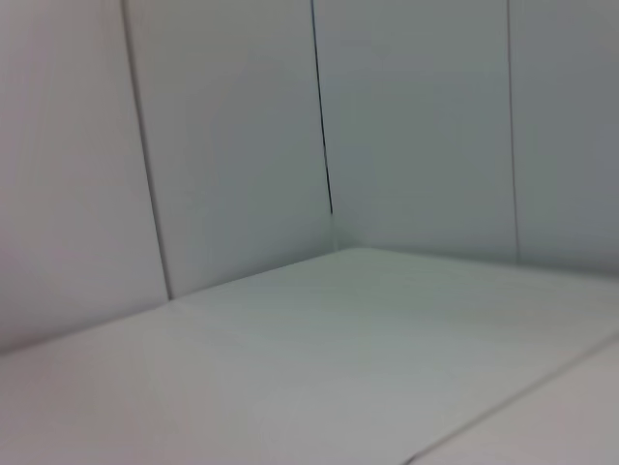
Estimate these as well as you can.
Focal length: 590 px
How far is the spot at (392, 344) from where the picture was taken, in mm? Answer: 629
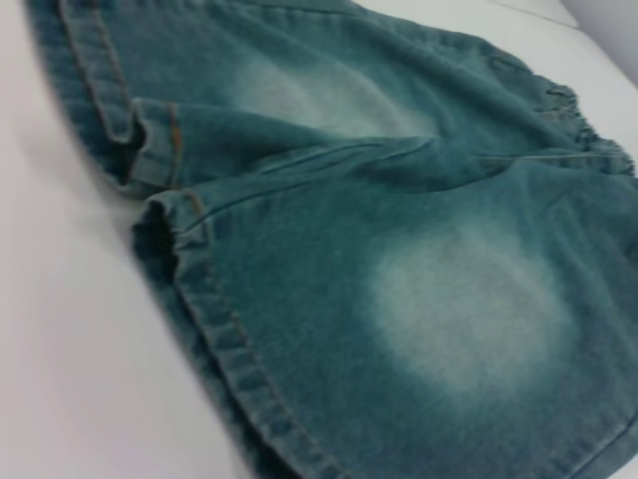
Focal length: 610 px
How far is the spot at (412, 232) from where the picture was taken, in mm? Answer: 334
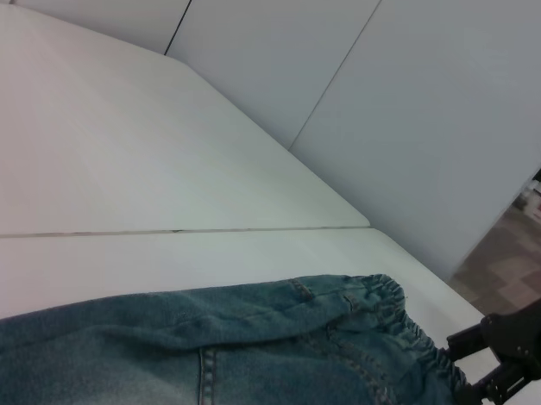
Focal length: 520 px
How far is the spot at (93, 143) from where the picture was taken, in mm? Answer: 588
